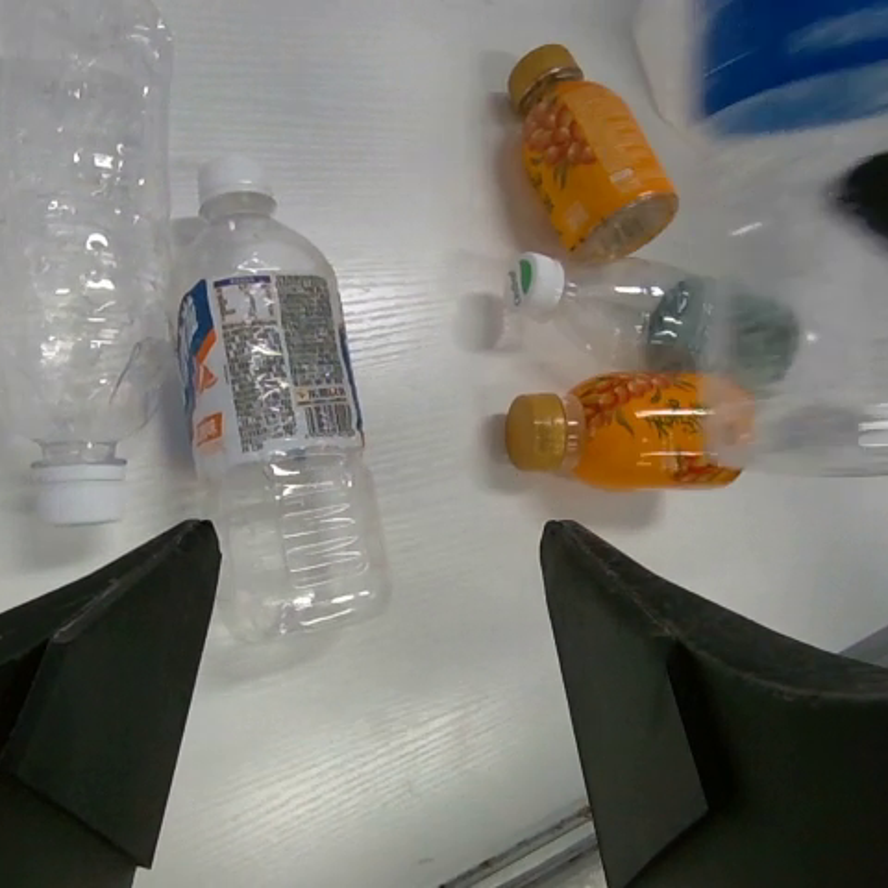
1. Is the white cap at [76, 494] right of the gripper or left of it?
left
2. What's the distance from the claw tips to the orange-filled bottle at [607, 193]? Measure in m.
0.279 m
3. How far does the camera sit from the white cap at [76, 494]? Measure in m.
0.249 m
